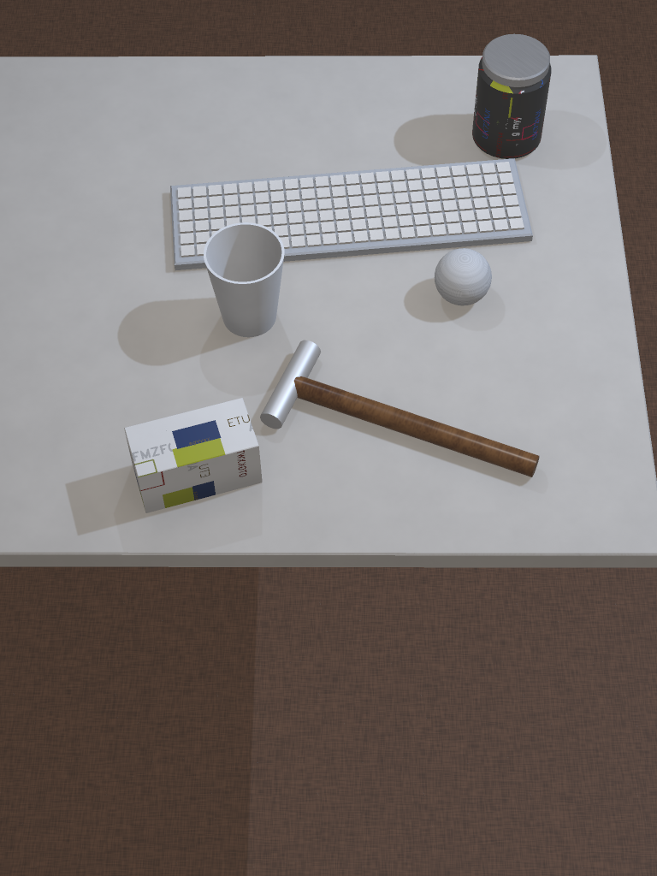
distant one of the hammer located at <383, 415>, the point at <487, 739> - The point at <487, 739>.
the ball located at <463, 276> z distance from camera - 1.66 m.
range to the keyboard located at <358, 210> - 1.77 m.
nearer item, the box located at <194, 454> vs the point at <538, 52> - The box located at <194, 454>.
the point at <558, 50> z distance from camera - 3.15 m.
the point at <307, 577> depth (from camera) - 2.43 m.
